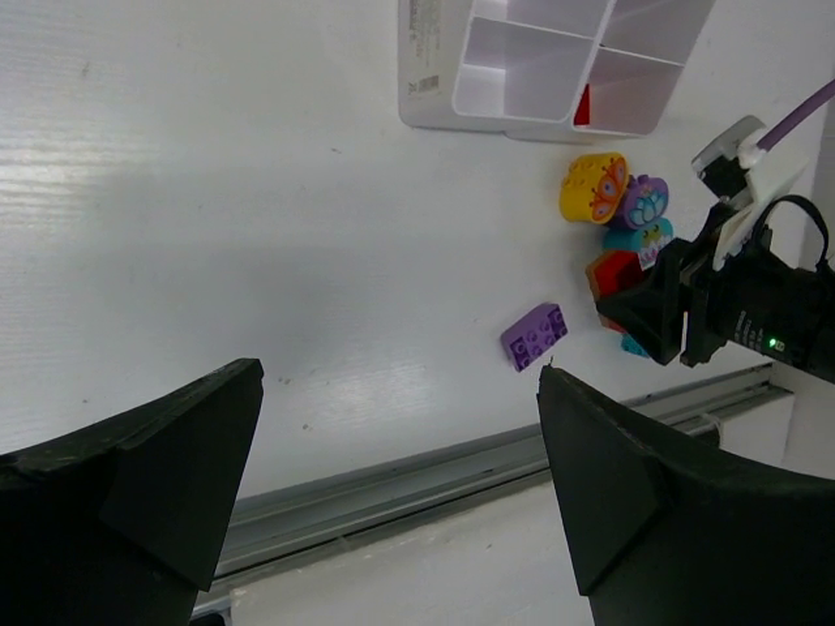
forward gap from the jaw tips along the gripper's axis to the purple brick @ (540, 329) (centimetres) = 19
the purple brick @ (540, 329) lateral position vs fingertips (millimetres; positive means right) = 111
